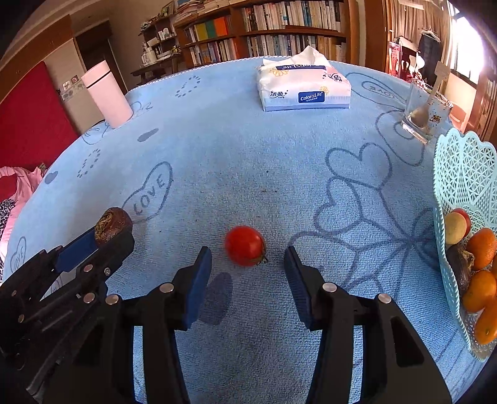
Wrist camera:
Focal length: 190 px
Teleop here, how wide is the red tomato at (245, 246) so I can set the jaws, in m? around 0.027 m
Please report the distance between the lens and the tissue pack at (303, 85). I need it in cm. around 20.0 cm
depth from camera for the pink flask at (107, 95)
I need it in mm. around 269 mm
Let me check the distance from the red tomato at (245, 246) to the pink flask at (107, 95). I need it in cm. around 41.1 cm
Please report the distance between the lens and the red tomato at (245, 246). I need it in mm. around 114 mm
